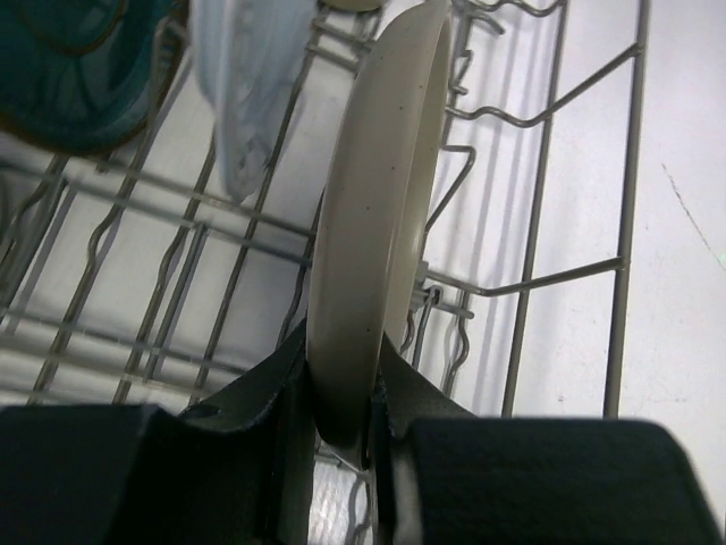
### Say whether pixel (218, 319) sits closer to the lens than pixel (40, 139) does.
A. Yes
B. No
B

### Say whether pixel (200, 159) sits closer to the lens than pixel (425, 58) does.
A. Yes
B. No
B

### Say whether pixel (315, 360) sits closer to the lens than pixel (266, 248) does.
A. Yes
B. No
A

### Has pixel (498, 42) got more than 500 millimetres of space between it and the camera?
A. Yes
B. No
B

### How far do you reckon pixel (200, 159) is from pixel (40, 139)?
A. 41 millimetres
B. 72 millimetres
B

